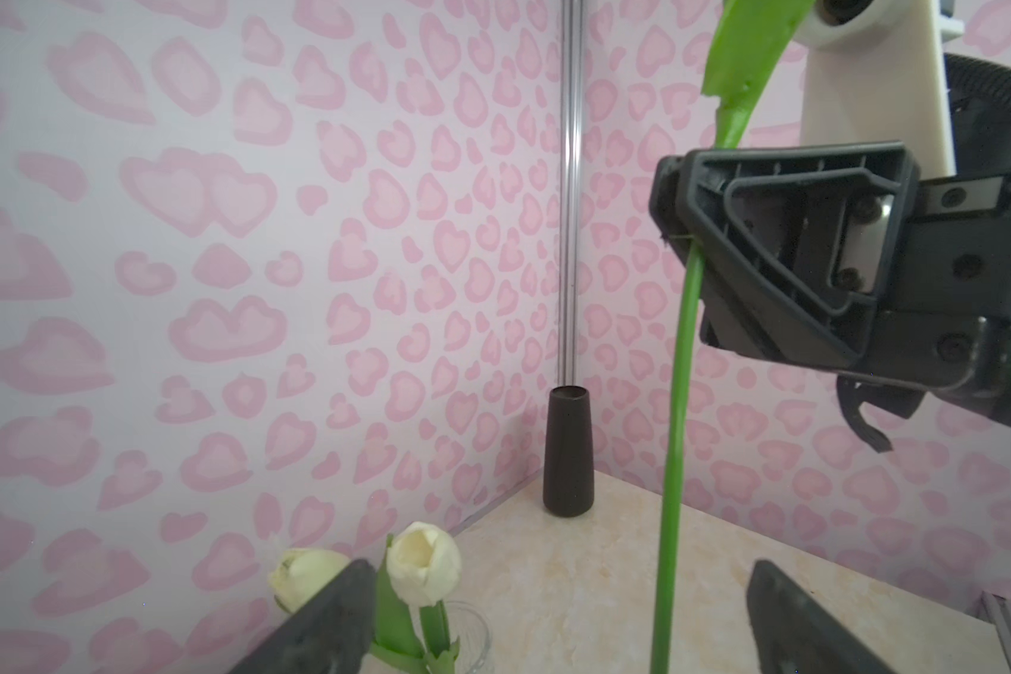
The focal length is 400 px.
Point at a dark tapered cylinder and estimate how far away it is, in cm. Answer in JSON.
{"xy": [569, 454], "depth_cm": 70.6}
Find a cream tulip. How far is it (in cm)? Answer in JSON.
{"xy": [423, 561], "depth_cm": 18.7}
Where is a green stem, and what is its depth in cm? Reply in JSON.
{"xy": [688, 311], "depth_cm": 11.3}
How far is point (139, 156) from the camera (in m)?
0.362
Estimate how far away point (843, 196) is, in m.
0.124
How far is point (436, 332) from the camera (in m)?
0.644
